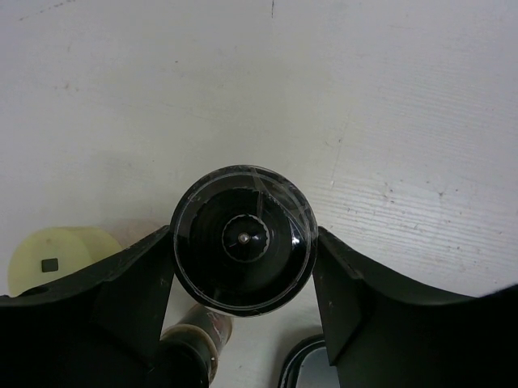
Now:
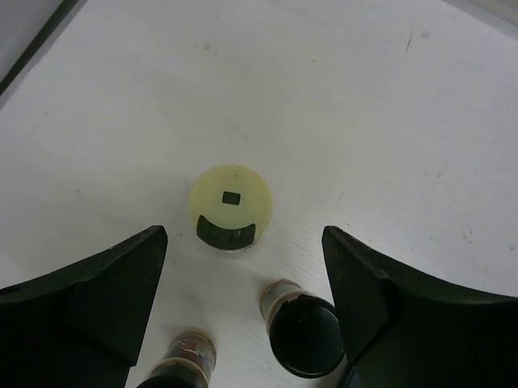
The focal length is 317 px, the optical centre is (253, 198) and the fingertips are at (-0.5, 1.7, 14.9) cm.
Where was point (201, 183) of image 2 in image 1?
[17, 257]
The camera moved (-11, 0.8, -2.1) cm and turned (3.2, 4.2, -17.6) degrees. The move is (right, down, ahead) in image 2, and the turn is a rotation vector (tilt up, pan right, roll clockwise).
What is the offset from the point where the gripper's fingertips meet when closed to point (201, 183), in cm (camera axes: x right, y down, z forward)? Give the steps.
Same point in image 1: (17, 257)
Lens distortion: small
Corrected for the turn = (17, 257) rotated by (-3.2, -4.2, 17.6) degrees = (-33, 196)
Parallax in x = -33 - 201 = -234 px
Pixels from centre = -33 - 253 = -286 px
Depth = (focal length * move right - pixels from centre * move ahead) / parallax = (317 * (-11) - (-286) * (-2.1)) / (-234) = (-3487 - 600.6) / (-234) = -4087.6 / (-234) = 17.5 cm
Right of the camera = (x - centre x) * depth / focal length = (201 - 253) * 17.5 / 317 = -2.9 cm
Down from the camera = (y - centre y) * depth / focal length = (183 - 198) * 17.5 / 317 = -0.8 cm
Offset = (right, down, depth) - fingertips = (-2.9, -0.8, 17.5) - (-0.5, 1.7, 14.9) = (-2.4, -2.5, 2.6) cm
Would closing now pinch that exact spot? no
